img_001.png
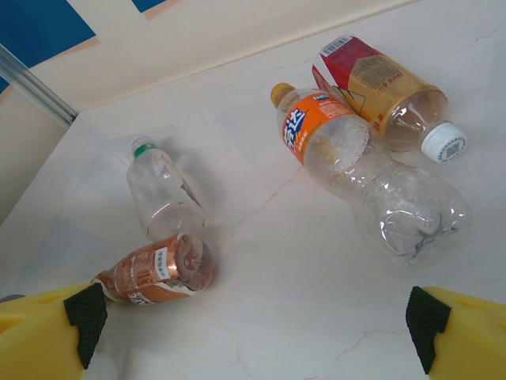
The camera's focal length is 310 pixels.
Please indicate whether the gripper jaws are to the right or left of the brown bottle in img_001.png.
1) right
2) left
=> 1
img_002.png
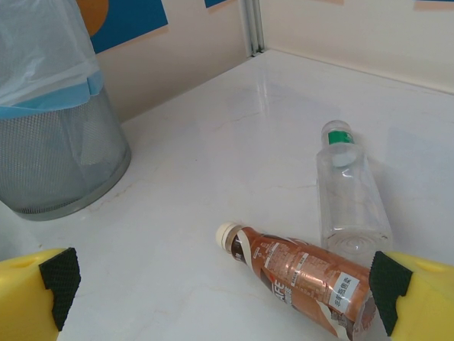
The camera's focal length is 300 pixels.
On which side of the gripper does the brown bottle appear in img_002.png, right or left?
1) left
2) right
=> 2
